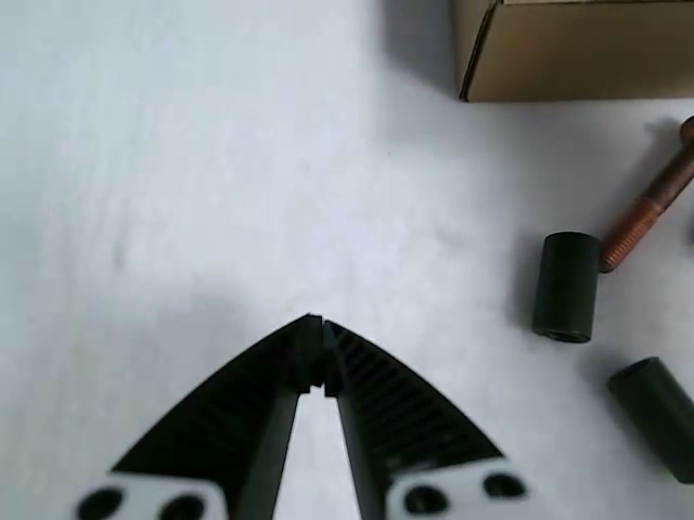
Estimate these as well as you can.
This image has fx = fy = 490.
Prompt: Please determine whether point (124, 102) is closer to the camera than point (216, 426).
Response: Nope.

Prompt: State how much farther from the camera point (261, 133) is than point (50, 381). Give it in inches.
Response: Looks like 1.2 inches.

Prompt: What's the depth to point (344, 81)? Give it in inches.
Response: Looks like 8.1 inches.

